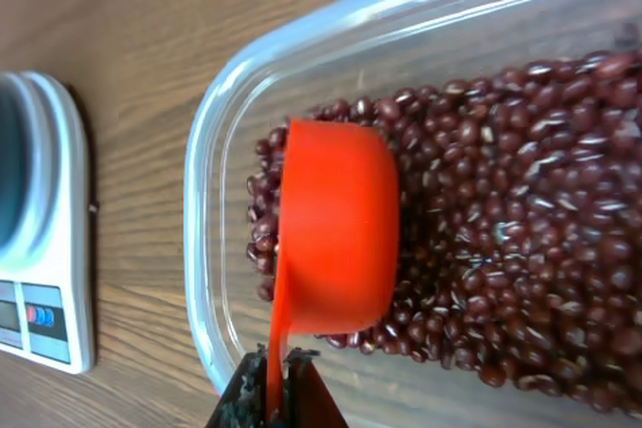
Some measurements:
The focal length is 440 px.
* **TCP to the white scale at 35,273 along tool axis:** 199 mm
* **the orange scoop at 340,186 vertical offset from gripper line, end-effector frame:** Up by 35 mm
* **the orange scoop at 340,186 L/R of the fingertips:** Right
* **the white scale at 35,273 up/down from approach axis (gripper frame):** Down by 98 mm
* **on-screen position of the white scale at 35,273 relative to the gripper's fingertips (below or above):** Above
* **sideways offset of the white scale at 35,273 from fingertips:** Left by 185 mm
